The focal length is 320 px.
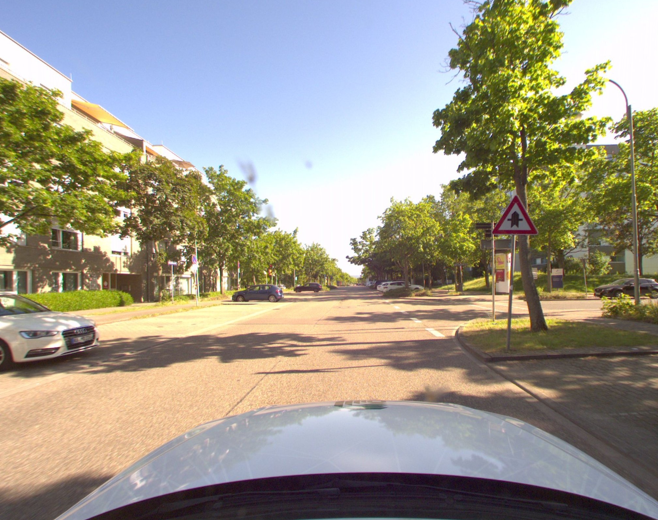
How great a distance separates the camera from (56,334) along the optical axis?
6.65 meters

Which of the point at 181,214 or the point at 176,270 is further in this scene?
the point at 176,270

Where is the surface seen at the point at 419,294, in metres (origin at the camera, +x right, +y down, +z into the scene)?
(8.24, 3.09, 27.78)

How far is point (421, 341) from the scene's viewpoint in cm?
766

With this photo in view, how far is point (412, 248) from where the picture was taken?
91.6ft

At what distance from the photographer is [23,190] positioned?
388 inches

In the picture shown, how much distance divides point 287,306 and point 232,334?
1140 centimetres

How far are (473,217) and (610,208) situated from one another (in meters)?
22.0

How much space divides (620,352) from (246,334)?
896 centimetres

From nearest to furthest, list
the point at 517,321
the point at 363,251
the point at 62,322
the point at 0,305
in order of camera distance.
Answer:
the point at 62,322 < the point at 0,305 < the point at 517,321 < the point at 363,251

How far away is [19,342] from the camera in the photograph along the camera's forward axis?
6.21m

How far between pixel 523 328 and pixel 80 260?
82.1ft

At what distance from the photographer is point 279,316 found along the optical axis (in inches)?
570

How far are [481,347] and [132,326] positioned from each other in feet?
39.9

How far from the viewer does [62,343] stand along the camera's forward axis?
6.55m

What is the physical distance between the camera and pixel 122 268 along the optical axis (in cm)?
2522

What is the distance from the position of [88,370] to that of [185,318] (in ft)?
30.1

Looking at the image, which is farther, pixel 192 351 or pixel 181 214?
pixel 181 214

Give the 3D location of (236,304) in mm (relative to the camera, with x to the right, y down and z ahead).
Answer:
(-6473, 3178, 23089)

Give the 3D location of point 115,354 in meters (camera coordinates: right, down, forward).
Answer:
(-4.78, 2.12, 7.52)

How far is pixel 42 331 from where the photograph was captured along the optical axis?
6515mm

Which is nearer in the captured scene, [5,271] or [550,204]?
[5,271]

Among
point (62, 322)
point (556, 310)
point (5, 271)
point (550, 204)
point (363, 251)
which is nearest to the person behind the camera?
point (62, 322)
